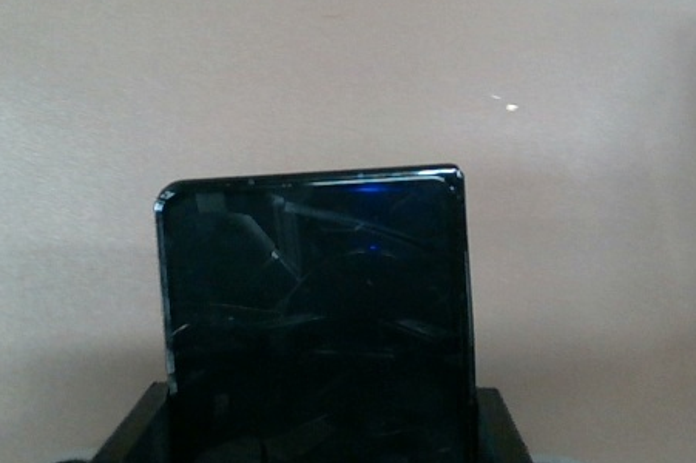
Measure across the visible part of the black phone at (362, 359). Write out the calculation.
Physical size ≈ 6.8 cm
Edges: (168, 371), (473, 353)
Size in the image = √((473 − 168)² + (371 − 353)²) = 306 px
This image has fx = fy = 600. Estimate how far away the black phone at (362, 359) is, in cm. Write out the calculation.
Distance from the camera = focal length × physical size ÷ size in the image = 600 × 6.8 ÷ 306 = 13.3 cm
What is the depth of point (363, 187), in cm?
13.1
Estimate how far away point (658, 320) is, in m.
0.255
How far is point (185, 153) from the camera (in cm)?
19.8
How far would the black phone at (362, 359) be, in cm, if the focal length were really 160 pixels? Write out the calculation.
Distance from the camera = focal length × physical size ÷ size in the image = 160 × 6.8 ÷ 306 = 3.6 cm
